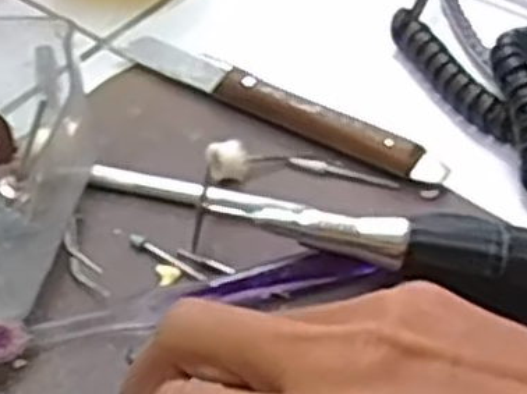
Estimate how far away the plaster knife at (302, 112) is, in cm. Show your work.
Edge pixels: (124, 44), (446, 178)
Physical span across the view ≈ 14.6 cm
Span in pixels = √((446 - 124)² + (178 - 44)²) = 349 px
Focal length ≈ 990 px
Depth = focal length · physical span / span in pixels = 990 · 14.6 / 349 = 41.4 cm
